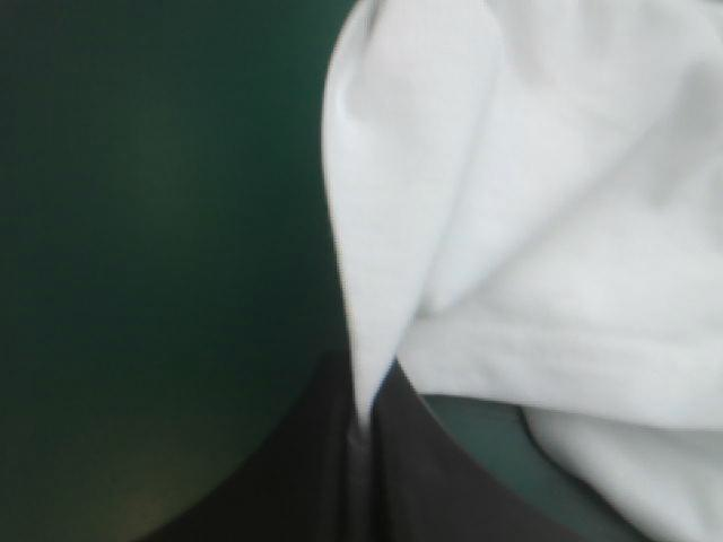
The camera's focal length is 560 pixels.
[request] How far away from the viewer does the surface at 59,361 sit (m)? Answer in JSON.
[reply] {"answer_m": 0.189}
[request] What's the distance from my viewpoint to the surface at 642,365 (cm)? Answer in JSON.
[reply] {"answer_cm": 16.5}
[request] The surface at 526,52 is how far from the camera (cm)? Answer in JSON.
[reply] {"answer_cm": 20.4}
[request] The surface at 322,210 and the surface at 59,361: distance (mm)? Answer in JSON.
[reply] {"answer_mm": 102}
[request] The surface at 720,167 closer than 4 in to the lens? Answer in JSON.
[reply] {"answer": false}
